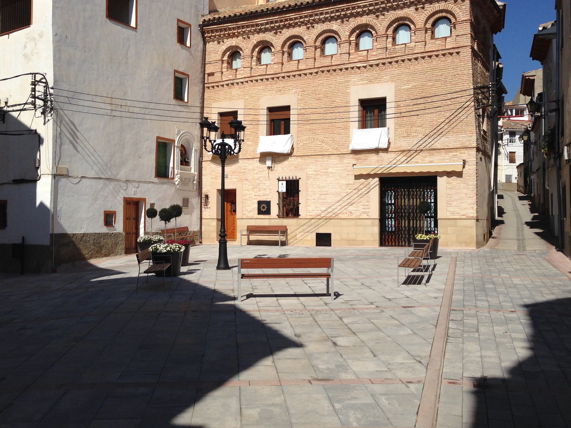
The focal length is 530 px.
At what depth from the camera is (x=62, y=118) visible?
17.0m

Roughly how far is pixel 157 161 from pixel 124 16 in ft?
19.2

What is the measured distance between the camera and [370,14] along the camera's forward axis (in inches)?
802

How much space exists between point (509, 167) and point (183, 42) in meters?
47.7

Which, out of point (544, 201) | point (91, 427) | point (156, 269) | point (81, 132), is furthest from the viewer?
point (544, 201)

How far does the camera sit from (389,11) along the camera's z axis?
20010mm

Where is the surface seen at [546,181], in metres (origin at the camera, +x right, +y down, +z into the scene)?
(13.16, -1.66, 26.79)

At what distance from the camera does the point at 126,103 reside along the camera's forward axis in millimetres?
19426

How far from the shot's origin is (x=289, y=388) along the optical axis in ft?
16.3

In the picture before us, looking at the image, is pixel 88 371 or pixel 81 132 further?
pixel 81 132

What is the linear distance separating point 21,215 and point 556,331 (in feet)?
53.4

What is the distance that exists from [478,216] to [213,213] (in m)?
10.8

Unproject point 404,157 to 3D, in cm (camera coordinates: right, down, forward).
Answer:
(439, -208, 1960)

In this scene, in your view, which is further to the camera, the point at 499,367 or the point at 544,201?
the point at 544,201

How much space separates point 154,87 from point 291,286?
42.0 feet

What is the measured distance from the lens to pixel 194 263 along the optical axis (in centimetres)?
1536

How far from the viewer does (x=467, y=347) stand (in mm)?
6250

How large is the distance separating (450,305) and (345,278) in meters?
3.60

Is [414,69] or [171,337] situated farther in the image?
[414,69]

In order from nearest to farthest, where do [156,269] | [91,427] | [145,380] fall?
[91,427] < [145,380] < [156,269]

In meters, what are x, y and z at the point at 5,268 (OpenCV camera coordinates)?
(-9.64, 1.87, 18.08)

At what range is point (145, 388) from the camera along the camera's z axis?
499 centimetres

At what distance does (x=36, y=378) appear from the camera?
5.36 m
